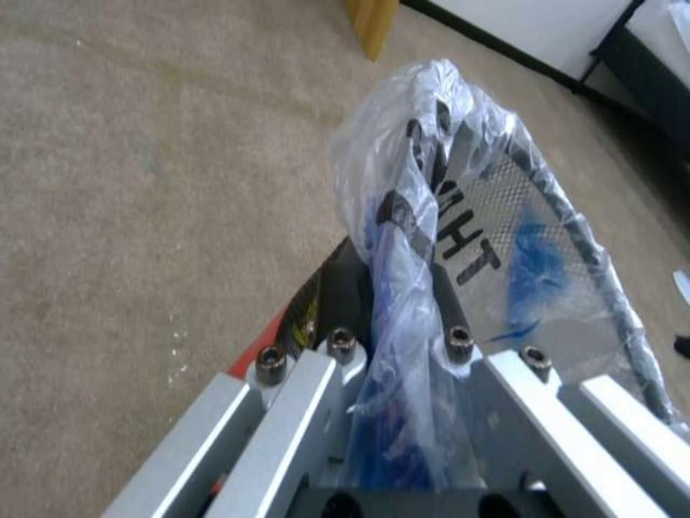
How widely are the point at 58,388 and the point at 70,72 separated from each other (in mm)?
429

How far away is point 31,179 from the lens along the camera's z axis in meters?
0.47

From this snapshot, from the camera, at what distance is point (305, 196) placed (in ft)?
2.25

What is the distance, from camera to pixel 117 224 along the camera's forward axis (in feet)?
1.62

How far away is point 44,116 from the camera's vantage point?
20.63 inches

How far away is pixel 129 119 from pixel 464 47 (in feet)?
4.87

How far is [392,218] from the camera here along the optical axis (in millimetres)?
115

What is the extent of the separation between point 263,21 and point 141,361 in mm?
774

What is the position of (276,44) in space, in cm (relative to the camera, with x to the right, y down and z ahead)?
(-17.8, -41.9, 91.1)

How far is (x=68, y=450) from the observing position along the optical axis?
35.4cm

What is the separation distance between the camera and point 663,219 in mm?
1642

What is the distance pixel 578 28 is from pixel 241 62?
75.34 inches

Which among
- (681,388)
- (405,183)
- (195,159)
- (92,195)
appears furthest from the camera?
(681,388)

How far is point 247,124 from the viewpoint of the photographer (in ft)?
2.34

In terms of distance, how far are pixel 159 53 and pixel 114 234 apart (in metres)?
0.37

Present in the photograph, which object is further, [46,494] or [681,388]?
[681,388]

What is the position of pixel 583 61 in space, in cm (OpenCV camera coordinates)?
(139.4, -85.4, 200.8)

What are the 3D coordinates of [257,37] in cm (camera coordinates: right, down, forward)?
(-22.1, -42.1, 88.8)

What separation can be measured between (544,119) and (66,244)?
1786 millimetres

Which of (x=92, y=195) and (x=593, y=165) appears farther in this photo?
(x=593, y=165)

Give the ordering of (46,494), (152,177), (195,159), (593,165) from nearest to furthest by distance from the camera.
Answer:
(46,494) < (152,177) < (195,159) < (593,165)

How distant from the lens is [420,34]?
142.6 cm

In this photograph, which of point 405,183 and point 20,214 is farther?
point 20,214
